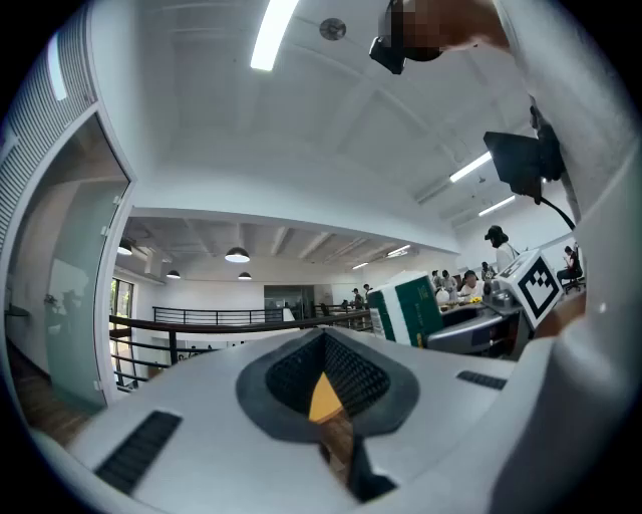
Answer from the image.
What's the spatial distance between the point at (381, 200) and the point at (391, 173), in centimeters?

about 90.8 cm

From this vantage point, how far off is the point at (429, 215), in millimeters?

about 3245 mm

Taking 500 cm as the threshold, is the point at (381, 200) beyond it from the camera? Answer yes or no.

no

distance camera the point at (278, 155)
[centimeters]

about 177.1 cm

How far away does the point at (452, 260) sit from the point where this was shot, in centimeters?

about 427.0 cm

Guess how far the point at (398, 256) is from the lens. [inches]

about 227.4 in

